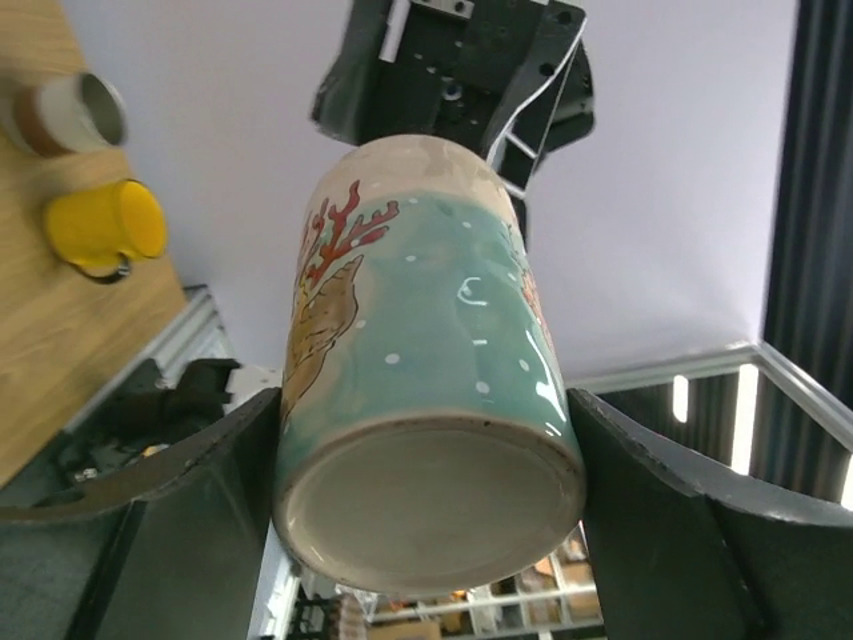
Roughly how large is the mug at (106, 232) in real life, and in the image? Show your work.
Physical size ≈ 10.0 cm
Edges: (95, 188), (119, 280)
Size in the image = √((119 - 95)² + (280 - 188)²) = 95 px
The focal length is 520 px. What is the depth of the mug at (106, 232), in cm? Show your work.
Distance from the camera = focal length × physical size / size in the image = 520 × 10.0 / 95 = 54.7 cm
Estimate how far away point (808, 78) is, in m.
2.353
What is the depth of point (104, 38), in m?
0.691
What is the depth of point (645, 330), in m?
0.917
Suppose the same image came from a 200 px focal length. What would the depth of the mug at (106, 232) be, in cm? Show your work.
Distance from the camera = focal length × physical size / size in the image = 200 × 10.0 / 95 = 21.1 cm
